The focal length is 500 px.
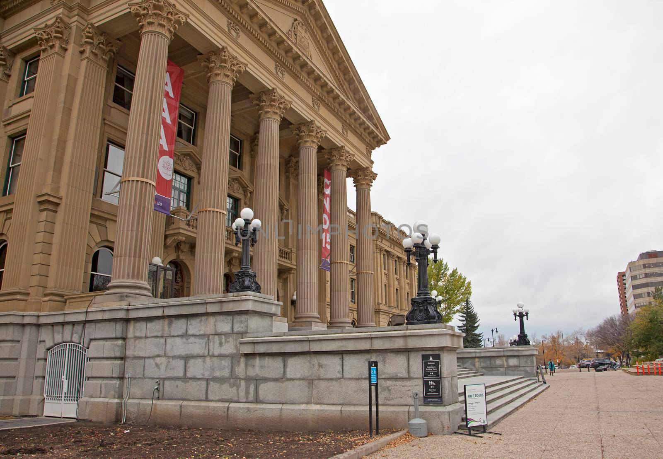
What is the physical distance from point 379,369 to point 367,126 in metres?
24.5

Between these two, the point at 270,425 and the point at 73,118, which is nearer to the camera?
the point at 270,425

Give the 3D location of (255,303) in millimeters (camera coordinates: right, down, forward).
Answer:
(-2166, 2130, 14297)

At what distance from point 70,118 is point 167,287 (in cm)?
884

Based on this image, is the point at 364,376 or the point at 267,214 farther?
the point at 267,214

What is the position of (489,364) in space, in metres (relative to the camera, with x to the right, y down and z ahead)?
(9.22, 7.87, 29.12)

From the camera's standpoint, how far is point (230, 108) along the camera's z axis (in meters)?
21.8

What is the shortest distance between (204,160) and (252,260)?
9103 millimetres

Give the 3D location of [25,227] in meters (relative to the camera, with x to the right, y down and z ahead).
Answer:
(-11.21, -0.07, 18.31)

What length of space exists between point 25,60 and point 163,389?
55.1 feet

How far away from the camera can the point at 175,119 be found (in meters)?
20.5

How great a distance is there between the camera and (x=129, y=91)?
23188mm

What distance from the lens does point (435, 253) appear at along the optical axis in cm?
1599

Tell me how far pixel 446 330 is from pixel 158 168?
12.6 m

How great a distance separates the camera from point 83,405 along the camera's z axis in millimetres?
15617

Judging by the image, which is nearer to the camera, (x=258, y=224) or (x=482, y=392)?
(x=482, y=392)

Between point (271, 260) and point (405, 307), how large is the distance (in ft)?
147

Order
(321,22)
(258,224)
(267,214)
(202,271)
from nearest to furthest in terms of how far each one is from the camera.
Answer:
1. (258,224)
2. (202,271)
3. (267,214)
4. (321,22)

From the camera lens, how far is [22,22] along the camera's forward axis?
21.8 meters

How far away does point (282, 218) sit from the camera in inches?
1312

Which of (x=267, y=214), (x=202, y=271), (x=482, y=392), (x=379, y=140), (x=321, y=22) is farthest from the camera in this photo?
(x=379, y=140)

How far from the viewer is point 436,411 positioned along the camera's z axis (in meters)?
11.6

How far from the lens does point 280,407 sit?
13102mm
